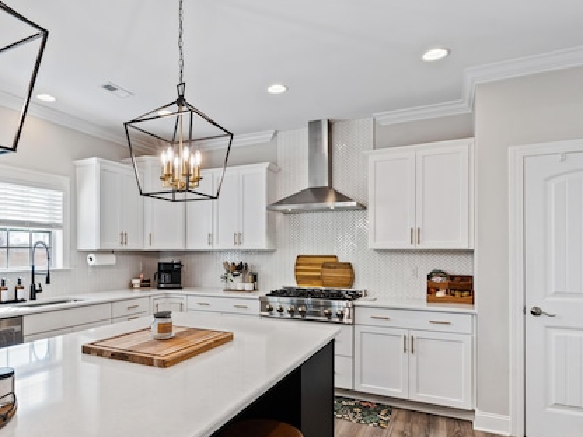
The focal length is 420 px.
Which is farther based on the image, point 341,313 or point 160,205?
point 160,205

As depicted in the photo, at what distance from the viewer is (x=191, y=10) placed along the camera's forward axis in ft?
8.09

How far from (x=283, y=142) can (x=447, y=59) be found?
2086mm

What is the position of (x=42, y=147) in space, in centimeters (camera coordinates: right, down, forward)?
(-244, -70, 389)

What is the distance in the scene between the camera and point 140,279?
4.91 m

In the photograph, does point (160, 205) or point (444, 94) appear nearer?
point (444, 94)

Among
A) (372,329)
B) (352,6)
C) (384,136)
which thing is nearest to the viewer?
(352,6)

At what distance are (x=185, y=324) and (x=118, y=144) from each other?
3244mm

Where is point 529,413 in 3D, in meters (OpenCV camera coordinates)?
(1.71, 1.43, 3.29)

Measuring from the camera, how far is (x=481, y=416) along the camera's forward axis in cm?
341

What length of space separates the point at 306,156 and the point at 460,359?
254 cm

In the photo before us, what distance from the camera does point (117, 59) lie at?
299 cm

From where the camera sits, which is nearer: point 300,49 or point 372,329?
point 300,49

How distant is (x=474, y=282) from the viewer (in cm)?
366

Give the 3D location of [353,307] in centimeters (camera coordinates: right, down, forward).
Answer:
(54, 81, 389)

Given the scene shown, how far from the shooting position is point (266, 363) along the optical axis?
1.72 metres

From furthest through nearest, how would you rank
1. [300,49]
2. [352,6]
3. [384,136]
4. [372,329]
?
[384,136] > [372,329] > [300,49] > [352,6]

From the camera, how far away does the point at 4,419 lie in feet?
3.40

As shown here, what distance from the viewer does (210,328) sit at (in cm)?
234

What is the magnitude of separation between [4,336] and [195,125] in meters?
3.04

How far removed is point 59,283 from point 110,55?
93.0 inches

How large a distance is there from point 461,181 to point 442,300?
3.46 ft

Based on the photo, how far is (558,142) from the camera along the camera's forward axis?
3322mm
